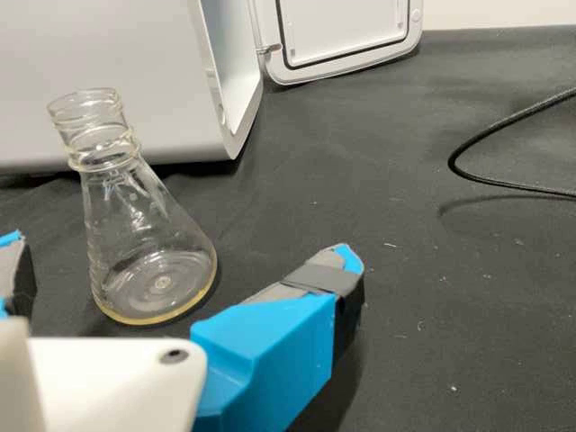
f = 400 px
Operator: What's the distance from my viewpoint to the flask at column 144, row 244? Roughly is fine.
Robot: 23cm
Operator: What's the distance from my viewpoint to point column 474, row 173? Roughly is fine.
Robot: 35cm
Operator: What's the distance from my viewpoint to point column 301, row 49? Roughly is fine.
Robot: 59cm
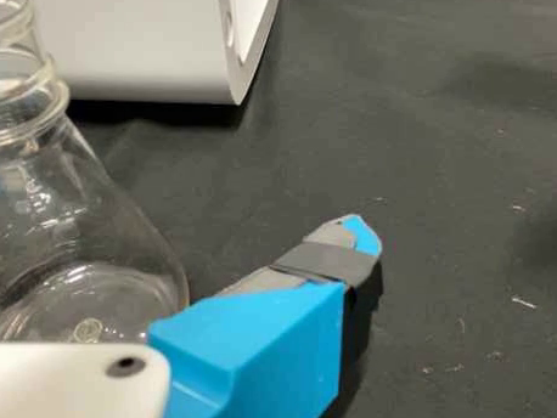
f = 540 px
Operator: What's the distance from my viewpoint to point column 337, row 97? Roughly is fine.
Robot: 35cm
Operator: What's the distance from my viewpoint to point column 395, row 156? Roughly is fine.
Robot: 30cm
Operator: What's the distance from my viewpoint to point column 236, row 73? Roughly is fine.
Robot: 32cm
